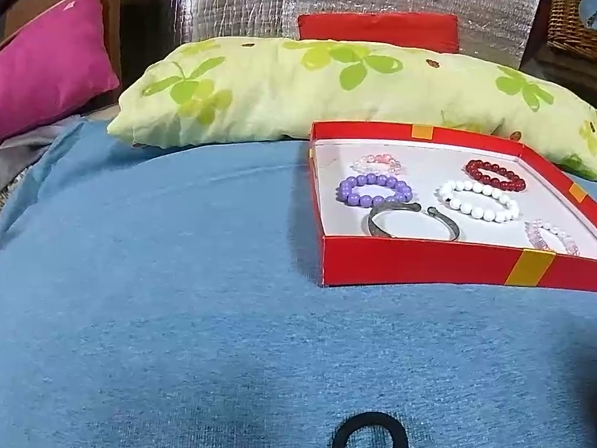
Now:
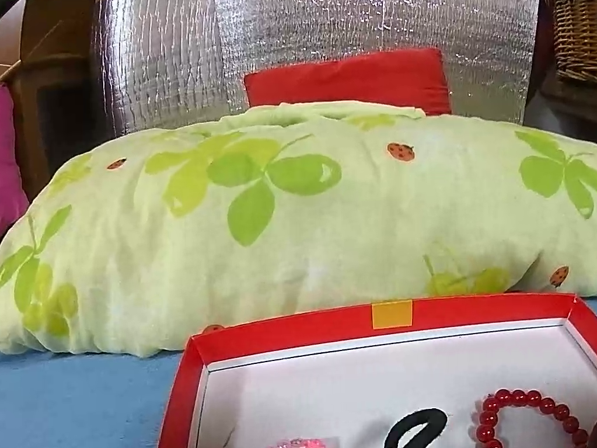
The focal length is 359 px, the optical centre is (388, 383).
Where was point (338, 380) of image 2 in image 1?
[394, 149]
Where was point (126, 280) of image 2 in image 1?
[271, 94]
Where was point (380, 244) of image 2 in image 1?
[419, 101]
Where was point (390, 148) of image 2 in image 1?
[427, 61]
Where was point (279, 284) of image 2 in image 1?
[364, 110]
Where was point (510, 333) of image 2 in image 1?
[485, 154]
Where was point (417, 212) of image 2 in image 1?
[439, 90]
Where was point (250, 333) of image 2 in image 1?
[347, 127]
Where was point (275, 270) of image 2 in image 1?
[362, 104]
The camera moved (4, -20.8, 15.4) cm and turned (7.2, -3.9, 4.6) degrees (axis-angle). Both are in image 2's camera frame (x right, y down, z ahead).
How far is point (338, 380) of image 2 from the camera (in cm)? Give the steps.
Same point in image 1: (394, 149)
Lens distortion: too large to triangulate
Estimated depth ≈ 20.3 cm
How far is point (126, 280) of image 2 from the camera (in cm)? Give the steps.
Same point in image 1: (271, 94)
Lens distortion: too large to triangulate
Estimated depth ≈ 18.5 cm
